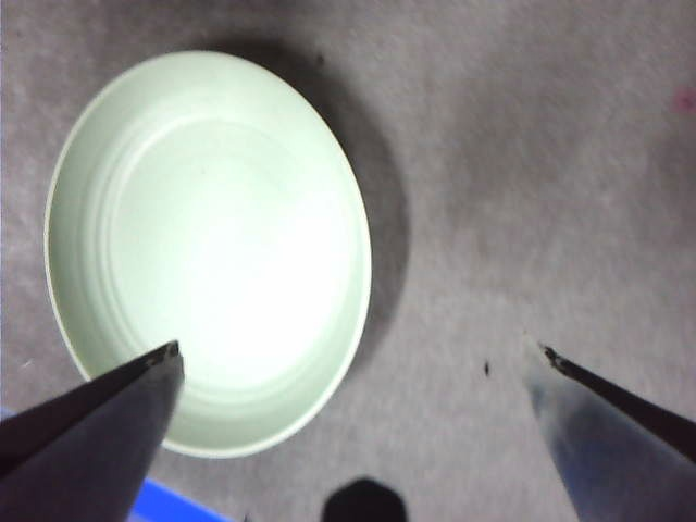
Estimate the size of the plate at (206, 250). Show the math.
Physical span ≈ 20.4 cm
Opposite edges: (208, 52), (208, 458)
Span in pixels = 458 - 52 = 406 px
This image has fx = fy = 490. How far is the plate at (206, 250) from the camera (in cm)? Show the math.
Distance = focal length · physical span / span in pixels = 490 · 20.4 / 406 = 24.6 cm
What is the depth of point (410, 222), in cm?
23.5
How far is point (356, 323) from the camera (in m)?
0.225
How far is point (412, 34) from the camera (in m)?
0.228
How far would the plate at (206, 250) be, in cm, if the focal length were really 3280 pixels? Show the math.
Distance = focal length · physical span / span in pixels = 3280 · 20.4 / 406 = 164.8 cm
